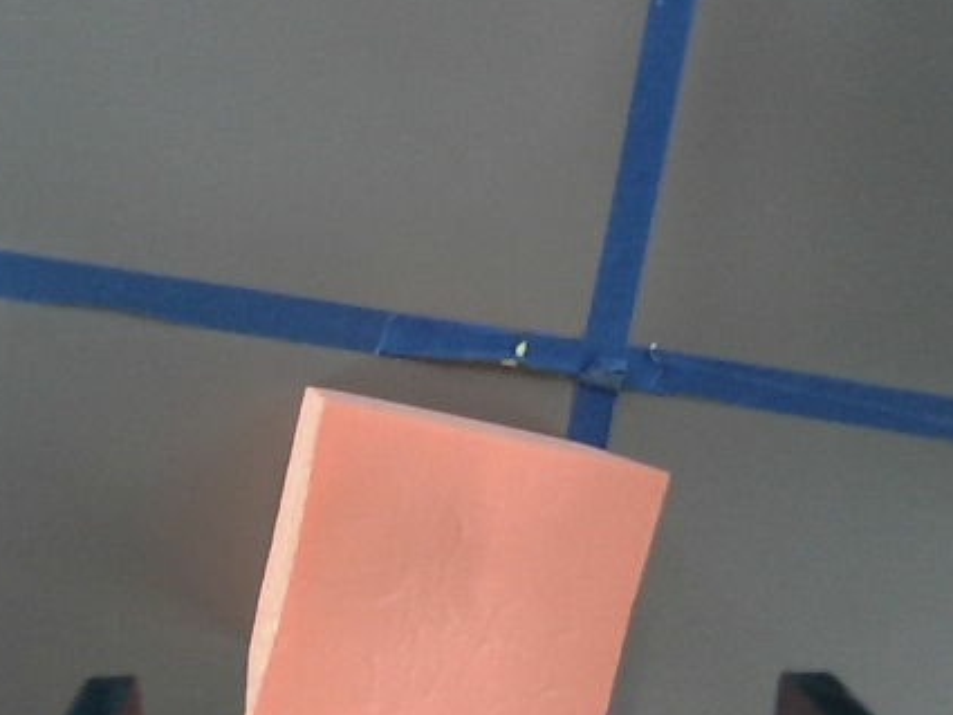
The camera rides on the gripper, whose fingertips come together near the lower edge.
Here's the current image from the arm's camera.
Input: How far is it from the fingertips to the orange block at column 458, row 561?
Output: Close to 25 millimeters.
